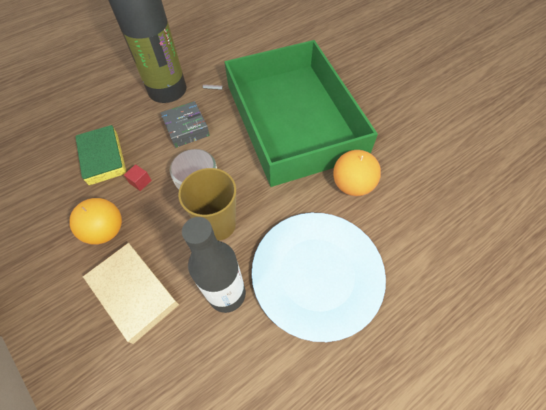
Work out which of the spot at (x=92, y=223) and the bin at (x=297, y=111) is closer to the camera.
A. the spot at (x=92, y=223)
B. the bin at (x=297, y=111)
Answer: A
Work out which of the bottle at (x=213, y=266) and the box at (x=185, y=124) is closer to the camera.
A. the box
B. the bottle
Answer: B
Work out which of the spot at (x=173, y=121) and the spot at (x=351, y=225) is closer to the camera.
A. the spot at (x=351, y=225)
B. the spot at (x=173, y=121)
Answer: A
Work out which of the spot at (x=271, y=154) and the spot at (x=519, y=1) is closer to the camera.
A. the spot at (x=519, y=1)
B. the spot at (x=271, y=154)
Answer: B
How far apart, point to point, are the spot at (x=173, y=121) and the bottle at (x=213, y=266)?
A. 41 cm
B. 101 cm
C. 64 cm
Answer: A
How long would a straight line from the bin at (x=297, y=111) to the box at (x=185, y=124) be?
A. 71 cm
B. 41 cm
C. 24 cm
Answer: C
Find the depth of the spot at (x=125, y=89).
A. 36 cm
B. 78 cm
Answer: B
